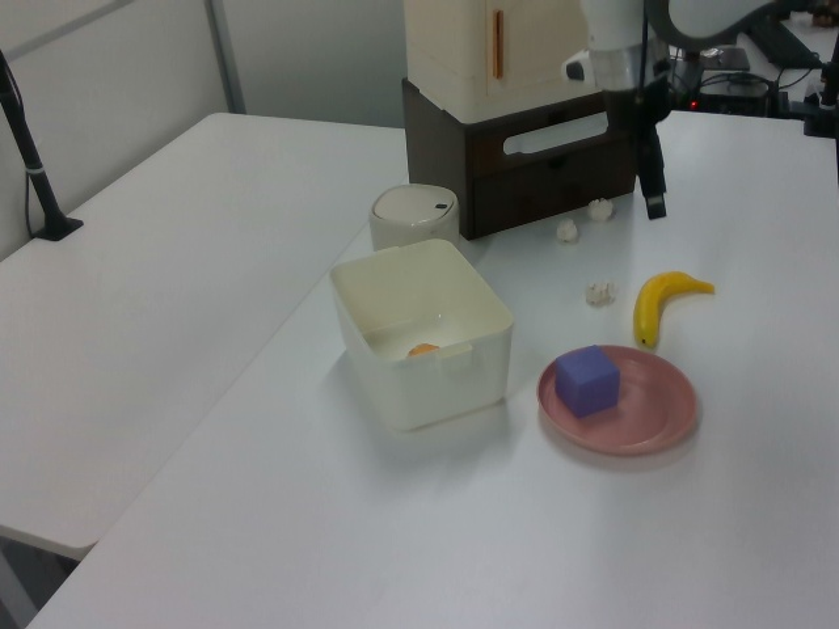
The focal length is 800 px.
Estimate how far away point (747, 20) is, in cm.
76.9
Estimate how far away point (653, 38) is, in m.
0.884
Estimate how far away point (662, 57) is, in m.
0.901
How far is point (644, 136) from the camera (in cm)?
94.9
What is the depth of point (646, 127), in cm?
94.2
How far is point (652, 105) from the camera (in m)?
0.929
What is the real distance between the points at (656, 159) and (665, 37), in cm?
16.2
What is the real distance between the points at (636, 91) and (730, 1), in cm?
21.0
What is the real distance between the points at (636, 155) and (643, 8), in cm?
16.1
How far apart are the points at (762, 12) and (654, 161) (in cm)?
20.9
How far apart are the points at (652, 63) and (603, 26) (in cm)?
6.9
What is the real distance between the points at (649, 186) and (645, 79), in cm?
12.6
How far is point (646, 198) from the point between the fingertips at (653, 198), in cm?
5.8
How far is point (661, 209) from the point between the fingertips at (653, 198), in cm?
5.9
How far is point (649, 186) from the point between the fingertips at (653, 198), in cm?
8.6
